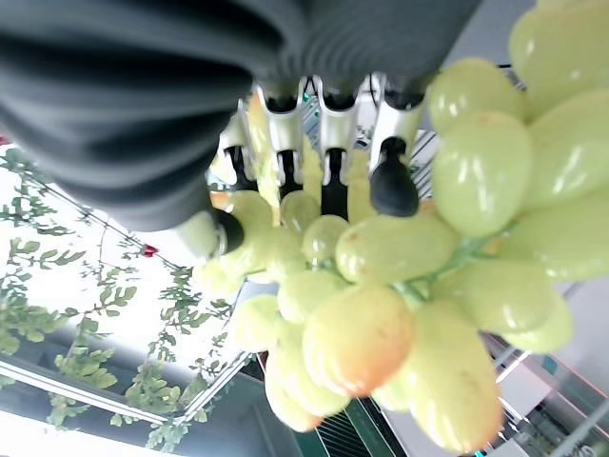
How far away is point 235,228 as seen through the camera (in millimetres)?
115

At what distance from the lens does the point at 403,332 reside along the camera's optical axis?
2.73 inches

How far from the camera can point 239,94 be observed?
0.226 feet

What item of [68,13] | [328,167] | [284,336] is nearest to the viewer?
[68,13]

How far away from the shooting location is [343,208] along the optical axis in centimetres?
14.5

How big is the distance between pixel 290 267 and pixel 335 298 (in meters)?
0.052

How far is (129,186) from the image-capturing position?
80 millimetres

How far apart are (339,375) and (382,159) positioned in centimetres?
9.0

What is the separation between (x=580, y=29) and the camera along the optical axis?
2.41 inches

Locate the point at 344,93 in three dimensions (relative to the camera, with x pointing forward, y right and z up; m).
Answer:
(0.120, 0.022, 0.059)

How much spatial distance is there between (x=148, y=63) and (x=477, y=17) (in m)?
0.492

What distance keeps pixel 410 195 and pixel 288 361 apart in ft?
0.213

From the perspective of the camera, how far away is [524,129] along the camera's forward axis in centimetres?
6.2

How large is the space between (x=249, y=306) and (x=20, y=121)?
0.088 m

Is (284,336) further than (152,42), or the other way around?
(284,336)

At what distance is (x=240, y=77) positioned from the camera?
0.218 ft

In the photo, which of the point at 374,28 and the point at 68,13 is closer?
the point at 68,13

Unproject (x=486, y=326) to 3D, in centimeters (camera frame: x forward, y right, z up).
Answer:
(7.5, 4.9, -2.1)

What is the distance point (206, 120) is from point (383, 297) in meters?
0.061

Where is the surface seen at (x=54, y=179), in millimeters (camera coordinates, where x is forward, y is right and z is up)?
(78, -61, 16)

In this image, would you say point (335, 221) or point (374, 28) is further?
point (335, 221)

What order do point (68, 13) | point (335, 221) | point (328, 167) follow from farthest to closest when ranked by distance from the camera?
point (328, 167) → point (335, 221) → point (68, 13)

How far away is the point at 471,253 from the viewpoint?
0.077 m
